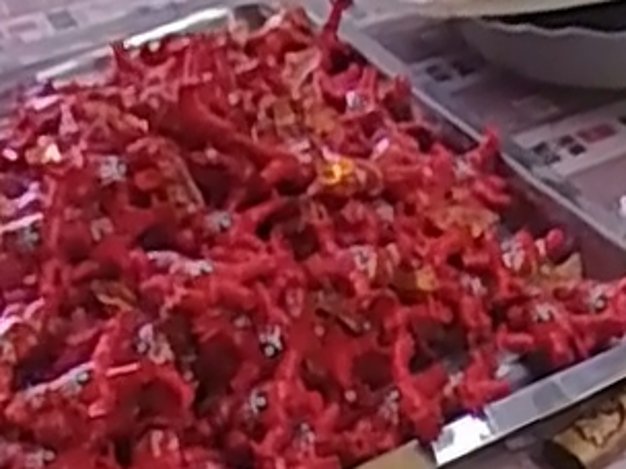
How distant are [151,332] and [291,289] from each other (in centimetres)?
4.7

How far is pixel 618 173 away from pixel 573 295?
0.118 metres

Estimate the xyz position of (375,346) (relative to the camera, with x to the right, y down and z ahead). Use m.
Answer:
(0.021, 0.038, 0.452)

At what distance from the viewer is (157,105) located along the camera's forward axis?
49.5 centimetres

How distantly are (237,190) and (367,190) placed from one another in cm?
5.2

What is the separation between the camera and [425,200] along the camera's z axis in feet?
1.659

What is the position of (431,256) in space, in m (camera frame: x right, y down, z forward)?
(0.042, 0.008, 0.479)

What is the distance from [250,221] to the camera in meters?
0.487

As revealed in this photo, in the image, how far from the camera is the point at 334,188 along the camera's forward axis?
1.543ft

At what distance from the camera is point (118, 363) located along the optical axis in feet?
1.400

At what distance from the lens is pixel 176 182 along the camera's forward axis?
47.3 cm

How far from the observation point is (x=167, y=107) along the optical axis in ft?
1.618

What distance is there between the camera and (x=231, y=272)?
433mm

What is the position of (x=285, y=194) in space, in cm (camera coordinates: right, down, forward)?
(-1.0, -1.4, 48.8)

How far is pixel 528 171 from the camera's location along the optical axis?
0.537 m
